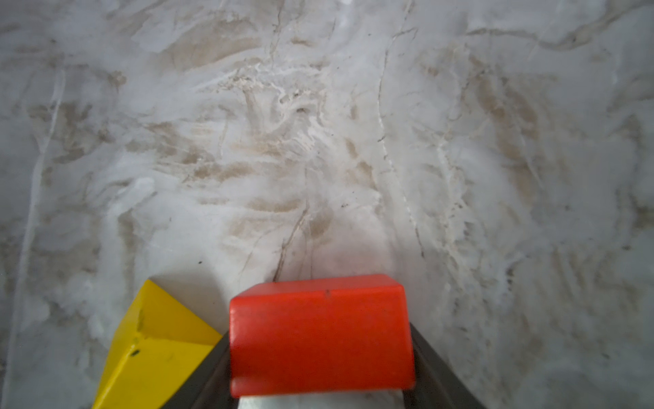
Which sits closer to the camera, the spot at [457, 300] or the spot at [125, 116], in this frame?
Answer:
spot at [457, 300]
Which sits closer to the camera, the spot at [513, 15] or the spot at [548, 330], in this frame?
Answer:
spot at [548, 330]
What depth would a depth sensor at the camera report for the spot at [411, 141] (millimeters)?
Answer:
114
